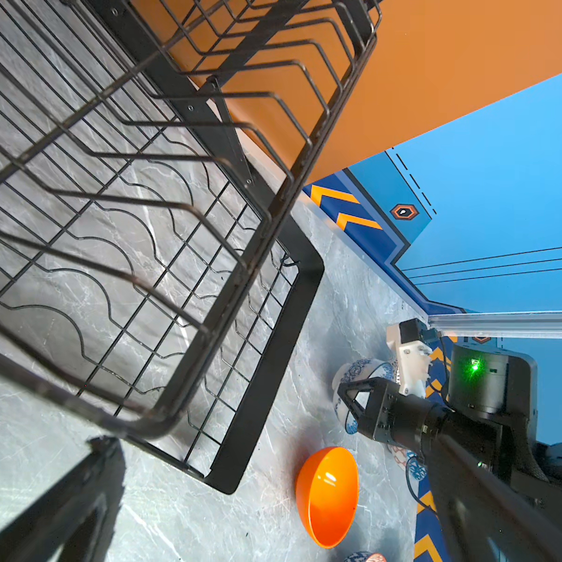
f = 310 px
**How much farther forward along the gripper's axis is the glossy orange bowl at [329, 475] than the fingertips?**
22.8 cm

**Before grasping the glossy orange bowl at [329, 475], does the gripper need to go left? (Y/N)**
N

